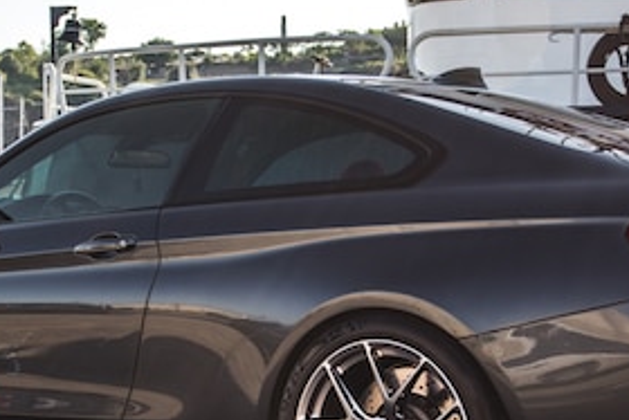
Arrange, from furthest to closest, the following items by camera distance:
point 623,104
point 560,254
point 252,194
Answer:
point 623,104
point 252,194
point 560,254

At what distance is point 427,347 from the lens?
12.7 ft

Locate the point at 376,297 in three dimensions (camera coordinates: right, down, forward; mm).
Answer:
(171, 242, 3950)

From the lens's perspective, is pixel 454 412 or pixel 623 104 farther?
pixel 623 104

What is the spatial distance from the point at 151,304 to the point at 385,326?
0.84 metres

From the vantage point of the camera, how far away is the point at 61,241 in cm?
471

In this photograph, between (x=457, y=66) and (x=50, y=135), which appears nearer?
(x=50, y=135)

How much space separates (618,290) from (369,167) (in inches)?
36.2

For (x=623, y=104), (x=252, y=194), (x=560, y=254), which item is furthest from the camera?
(x=623, y=104)

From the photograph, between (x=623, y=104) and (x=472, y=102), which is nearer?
(x=472, y=102)

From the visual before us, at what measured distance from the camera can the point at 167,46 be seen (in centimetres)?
1271

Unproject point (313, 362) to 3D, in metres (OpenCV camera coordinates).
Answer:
(0.00, 0.44, 4.07)

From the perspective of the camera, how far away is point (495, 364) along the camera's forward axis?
12.3 ft

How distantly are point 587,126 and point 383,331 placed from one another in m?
1.03

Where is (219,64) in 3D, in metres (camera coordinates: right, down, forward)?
(-0.92, -1.41, 13.99)

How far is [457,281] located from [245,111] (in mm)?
1090

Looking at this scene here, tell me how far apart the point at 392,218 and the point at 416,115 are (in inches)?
14.1

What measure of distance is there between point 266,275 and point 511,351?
84cm

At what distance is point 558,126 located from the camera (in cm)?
431

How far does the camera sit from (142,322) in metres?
4.43

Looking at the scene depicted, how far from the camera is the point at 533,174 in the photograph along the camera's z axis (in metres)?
3.94

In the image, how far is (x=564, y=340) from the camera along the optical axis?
12.0 feet

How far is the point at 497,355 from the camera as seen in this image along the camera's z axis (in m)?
3.74
